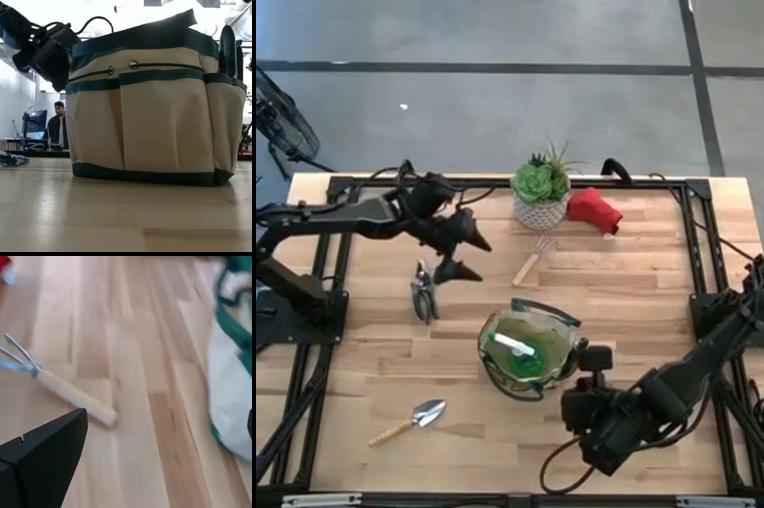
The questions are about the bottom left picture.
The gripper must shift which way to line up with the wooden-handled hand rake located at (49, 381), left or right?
Confirmed: left.
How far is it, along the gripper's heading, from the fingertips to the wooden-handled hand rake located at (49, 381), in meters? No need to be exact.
Roughly 0.13 meters.
